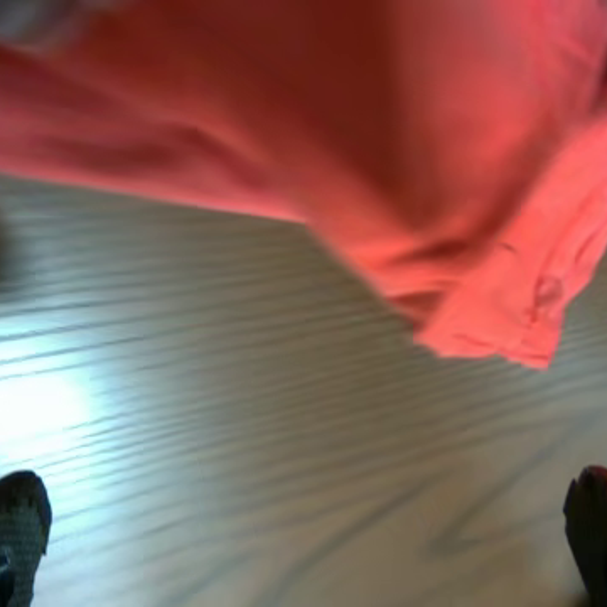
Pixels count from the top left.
Q1. Which way should you move, and how far in each direction, so you point directly at the orange cloth seen at [299, 142]?
A1. 0.2 cm left, 4.9 cm up.

Q2. Quick one: depth of the orange cloth seen at [299, 142]?
A2. 13.1 cm.

